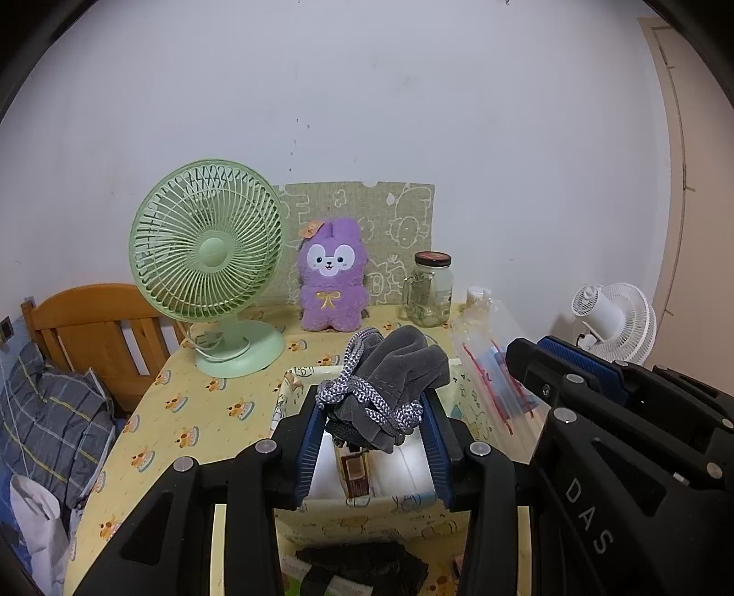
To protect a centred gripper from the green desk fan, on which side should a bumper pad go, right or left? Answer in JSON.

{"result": "left"}

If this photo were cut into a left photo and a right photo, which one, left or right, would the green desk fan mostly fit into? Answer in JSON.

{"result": "left"}

